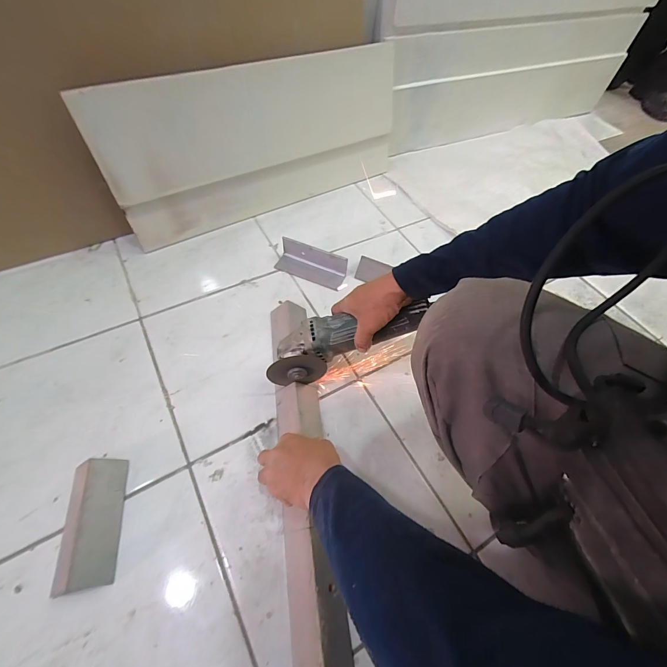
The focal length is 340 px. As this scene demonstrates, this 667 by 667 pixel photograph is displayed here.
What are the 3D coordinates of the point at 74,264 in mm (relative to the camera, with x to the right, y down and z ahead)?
(-541, -145, 711)

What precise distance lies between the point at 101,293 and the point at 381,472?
2.067 feet

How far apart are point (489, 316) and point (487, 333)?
0.037 ft

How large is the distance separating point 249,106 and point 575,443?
2.611 feet

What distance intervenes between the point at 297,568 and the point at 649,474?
411mm

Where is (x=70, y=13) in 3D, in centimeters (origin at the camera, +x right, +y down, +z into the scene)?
(-46.0, -56.1, 59.6)

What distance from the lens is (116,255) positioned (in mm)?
730

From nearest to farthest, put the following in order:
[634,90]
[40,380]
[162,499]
[162,499]
[40,380]
[634,90]

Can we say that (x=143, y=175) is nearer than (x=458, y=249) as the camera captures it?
No

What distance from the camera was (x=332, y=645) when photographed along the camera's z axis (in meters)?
0.38

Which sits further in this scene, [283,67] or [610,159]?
[283,67]

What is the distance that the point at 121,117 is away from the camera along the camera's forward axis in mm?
595

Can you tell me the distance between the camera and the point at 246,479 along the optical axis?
49.5 centimetres

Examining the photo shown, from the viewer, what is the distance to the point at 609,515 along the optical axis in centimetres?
14.1

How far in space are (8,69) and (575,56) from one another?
138.4cm

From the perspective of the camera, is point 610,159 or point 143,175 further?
point 143,175

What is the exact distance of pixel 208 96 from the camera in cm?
64.5

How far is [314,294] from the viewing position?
2.291 ft

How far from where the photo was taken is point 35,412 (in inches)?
21.13

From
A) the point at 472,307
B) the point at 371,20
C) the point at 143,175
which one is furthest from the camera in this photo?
the point at 371,20

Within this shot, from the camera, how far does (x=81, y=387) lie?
56.0 centimetres

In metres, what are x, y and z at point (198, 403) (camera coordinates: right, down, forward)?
(-0.221, 0.116, 0.555)

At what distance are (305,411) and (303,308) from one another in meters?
0.22
